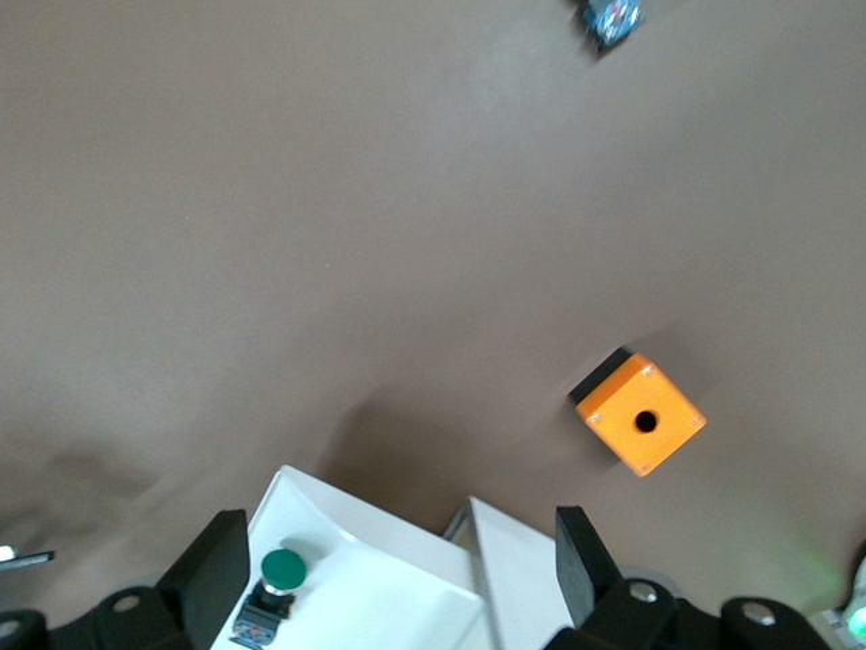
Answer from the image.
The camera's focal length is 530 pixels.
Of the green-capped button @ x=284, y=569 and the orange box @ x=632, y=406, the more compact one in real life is the green-capped button.
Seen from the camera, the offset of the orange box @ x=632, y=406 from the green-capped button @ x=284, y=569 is 28.8 cm right, 12.9 cm up and 2.0 cm forward.
